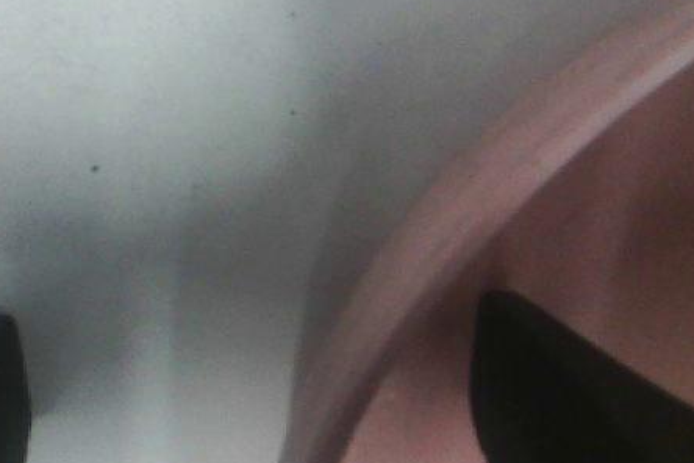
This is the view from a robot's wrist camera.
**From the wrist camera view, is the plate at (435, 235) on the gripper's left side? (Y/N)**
N

